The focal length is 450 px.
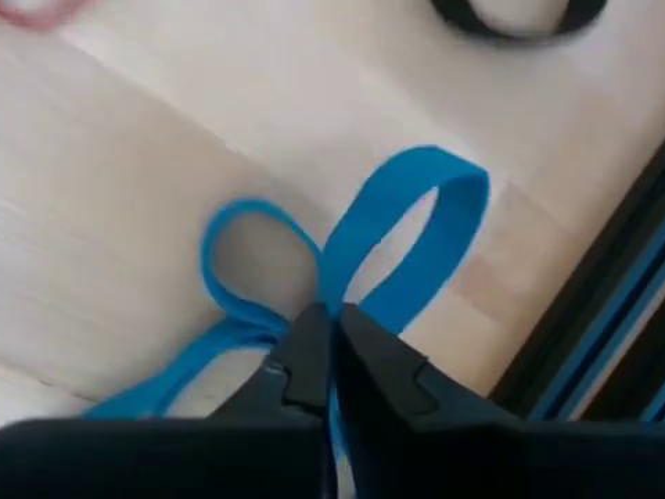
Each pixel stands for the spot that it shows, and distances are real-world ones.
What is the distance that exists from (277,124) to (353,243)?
0.053 metres

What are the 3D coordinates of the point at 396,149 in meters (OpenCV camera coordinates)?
(0.021, -0.034, 0.154)

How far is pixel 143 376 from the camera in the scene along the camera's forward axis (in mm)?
146

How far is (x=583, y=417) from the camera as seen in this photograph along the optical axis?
0.612ft

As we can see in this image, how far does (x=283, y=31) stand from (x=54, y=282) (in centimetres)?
10.4

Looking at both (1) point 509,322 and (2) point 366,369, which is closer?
(2) point 366,369

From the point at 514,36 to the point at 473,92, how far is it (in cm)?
2.0

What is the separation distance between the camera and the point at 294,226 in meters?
0.147

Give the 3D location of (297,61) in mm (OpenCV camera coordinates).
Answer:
(-11, -58, 138)

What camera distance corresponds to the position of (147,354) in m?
0.145

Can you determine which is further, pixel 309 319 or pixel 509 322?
pixel 509 322

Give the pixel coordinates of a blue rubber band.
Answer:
(403,237)

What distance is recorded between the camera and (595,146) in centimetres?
17.7

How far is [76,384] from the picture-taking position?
14.0 cm

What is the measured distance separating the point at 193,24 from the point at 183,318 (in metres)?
0.091

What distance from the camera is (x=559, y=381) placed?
174 mm

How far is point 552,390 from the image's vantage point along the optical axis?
17.4 cm

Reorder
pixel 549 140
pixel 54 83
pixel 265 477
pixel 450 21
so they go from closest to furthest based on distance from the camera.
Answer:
pixel 265 477 < pixel 54 83 < pixel 450 21 < pixel 549 140
